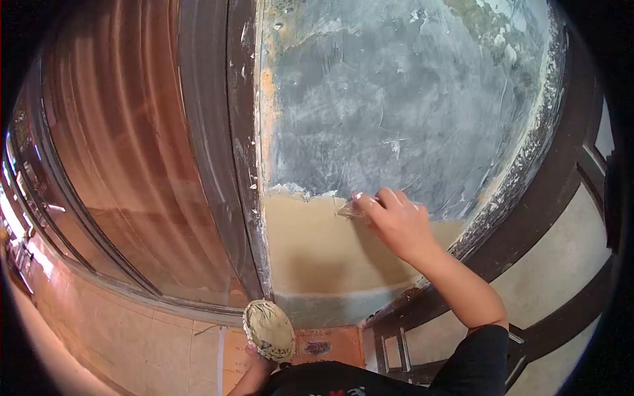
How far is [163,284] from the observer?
1.272 metres

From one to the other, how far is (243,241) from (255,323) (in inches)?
7.72

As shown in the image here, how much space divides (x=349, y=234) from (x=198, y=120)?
372mm

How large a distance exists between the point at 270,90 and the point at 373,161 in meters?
0.193

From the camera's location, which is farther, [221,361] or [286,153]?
[221,361]

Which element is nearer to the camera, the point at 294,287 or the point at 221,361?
the point at 294,287

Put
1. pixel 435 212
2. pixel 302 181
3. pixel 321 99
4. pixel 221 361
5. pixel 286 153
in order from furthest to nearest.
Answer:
1. pixel 221 361
2. pixel 435 212
3. pixel 302 181
4. pixel 286 153
5. pixel 321 99

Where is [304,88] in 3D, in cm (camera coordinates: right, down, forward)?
(-0.7, -14.3, 22.9)

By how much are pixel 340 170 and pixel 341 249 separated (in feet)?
0.768

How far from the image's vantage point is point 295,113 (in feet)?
0.828

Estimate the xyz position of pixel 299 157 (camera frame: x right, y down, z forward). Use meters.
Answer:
(-0.014, -0.067, 0.302)

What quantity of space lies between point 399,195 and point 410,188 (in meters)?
0.083

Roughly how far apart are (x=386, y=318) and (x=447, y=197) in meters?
0.914

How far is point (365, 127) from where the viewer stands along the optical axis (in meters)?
0.270

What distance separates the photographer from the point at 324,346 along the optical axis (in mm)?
1161

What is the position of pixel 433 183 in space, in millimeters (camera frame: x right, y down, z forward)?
(248, -36, 351)

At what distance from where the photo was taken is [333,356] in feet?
3.651

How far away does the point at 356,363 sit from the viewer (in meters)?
1.051

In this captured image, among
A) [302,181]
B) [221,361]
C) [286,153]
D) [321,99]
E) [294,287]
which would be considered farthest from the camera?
[221,361]

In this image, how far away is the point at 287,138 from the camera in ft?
0.915

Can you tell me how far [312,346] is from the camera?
1.165 metres

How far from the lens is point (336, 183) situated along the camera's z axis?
13.50 inches
